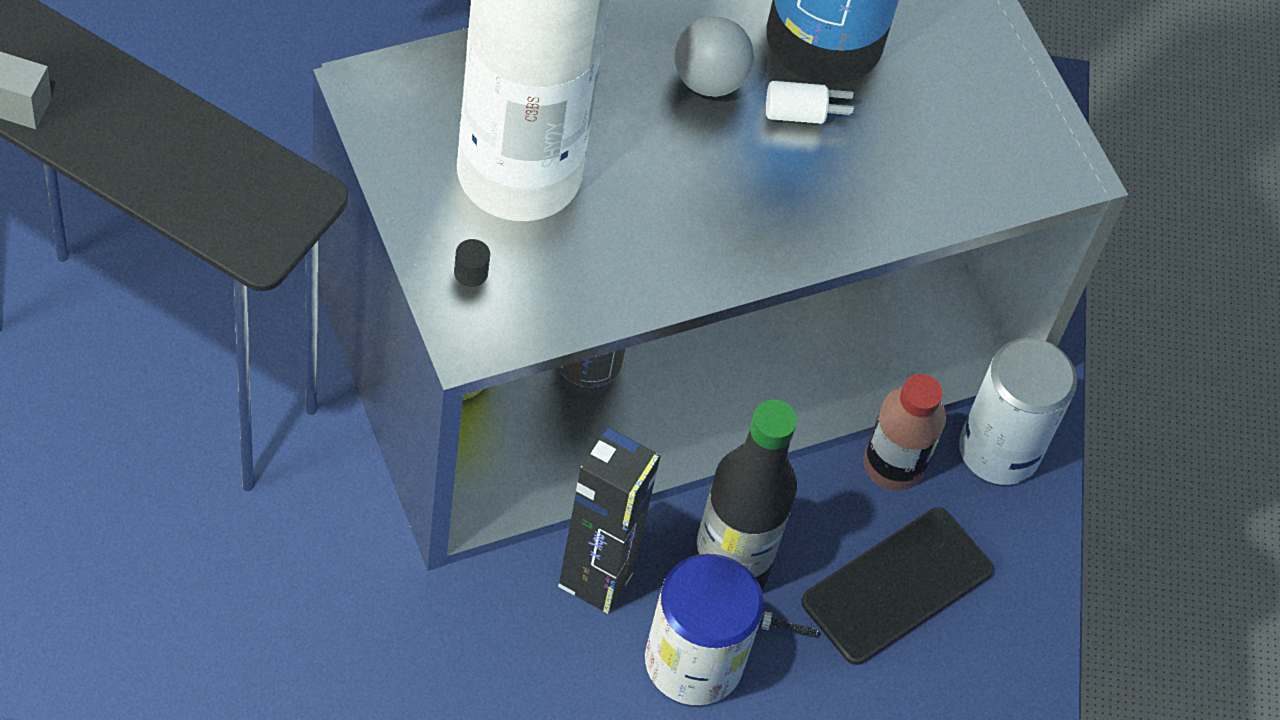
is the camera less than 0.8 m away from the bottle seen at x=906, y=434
nope

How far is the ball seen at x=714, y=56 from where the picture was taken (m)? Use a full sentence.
Looking through the camera, the ball seen at x=714, y=56 is about 1.87 m away.

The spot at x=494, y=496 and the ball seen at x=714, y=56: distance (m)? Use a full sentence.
The distance separating the spot at x=494, y=496 and the ball seen at x=714, y=56 is roughly 0.39 m.

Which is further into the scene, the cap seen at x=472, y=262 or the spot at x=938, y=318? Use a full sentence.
Given the cap seen at x=472, y=262 and the spot at x=938, y=318, the farther one from the lens is the spot at x=938, y=318.

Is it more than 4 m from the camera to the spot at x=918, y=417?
nope

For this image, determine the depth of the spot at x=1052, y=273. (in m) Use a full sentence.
In this image, the depth of the spot at x=1052, y=273 is roughly 2.03 m.

